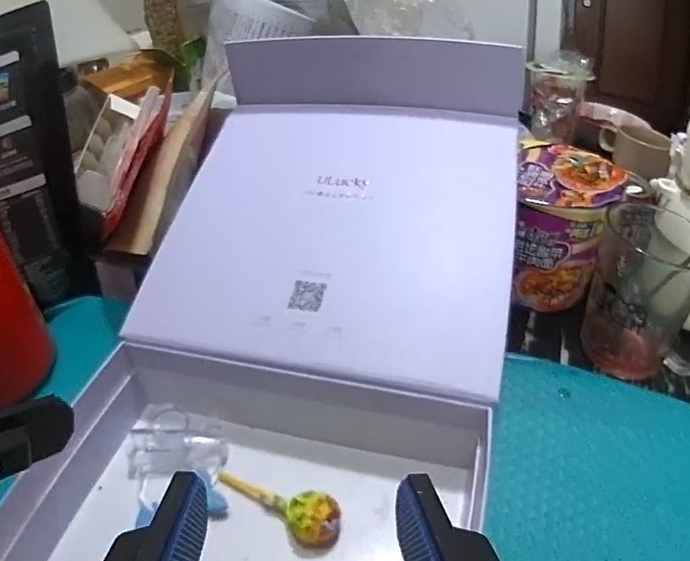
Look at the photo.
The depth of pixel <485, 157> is 33.8cm.
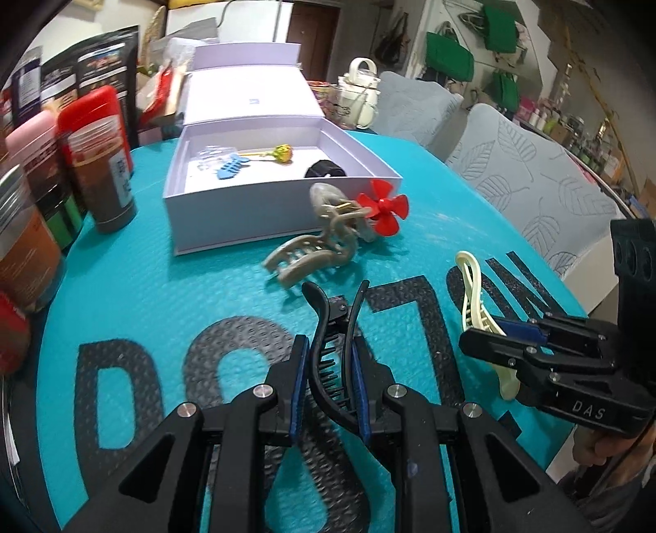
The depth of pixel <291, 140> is 36.4cm.
